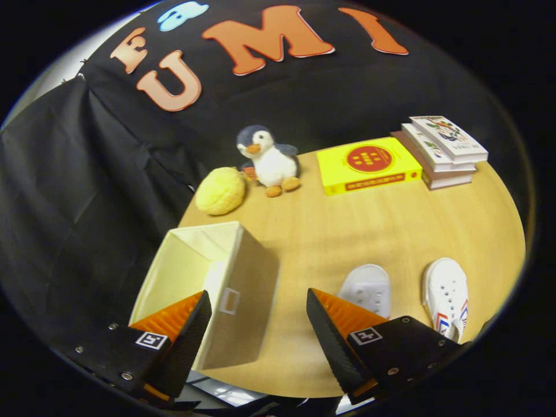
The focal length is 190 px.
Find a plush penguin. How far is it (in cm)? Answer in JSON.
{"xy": [274, 160], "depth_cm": 48.2}
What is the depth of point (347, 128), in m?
0.562
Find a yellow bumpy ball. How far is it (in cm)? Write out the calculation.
Location: (219, 193)
Edges: (196, 191), (245, 191)
Apparent size = 245 − 196 = 49 px
True size ≈ 14.9 cm
Depth = focal length × true size / apparent size = 190 × 14.9 / 49 = 57.8 cm
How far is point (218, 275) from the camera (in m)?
0.446
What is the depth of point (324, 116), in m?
0.550
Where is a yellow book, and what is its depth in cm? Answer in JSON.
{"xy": [366, 164], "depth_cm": 40.7}
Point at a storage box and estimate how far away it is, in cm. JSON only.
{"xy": [212, 258], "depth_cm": 45.6}
